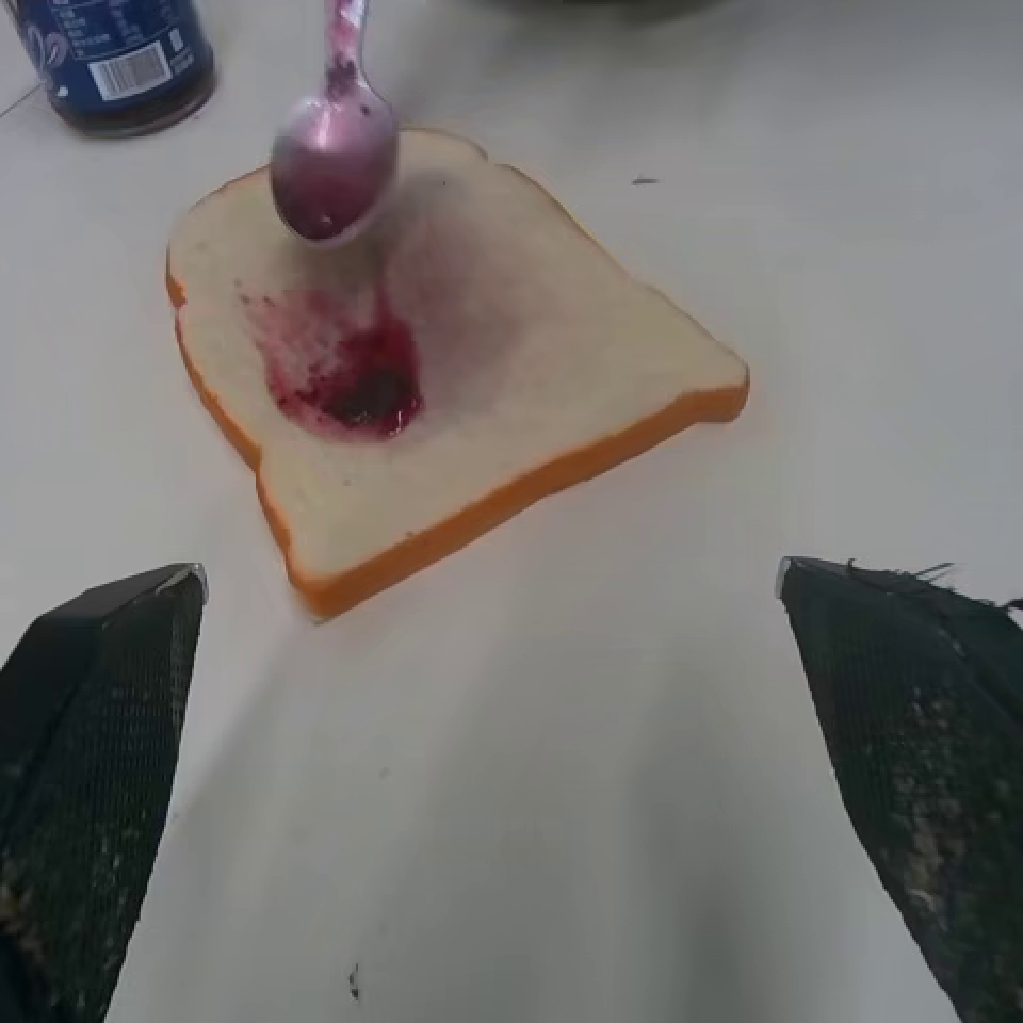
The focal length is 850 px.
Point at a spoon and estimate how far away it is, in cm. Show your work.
Position in the image: (333, 160)
Opposite edges: (297, 106), (397, 143)
Size in pixels = sqrt((397 - 297)^2 + (143 - 106)^2) = 107 px
Physical size: about 2.3 cm
Depth = focal length * physical size / size in pixels = 850 * 2.3 / 107 = 18.3 cm
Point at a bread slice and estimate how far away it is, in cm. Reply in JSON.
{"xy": [550, 367], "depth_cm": 18.6}
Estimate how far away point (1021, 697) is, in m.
0.065
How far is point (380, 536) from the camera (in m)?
0.165
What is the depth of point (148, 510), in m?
0.190
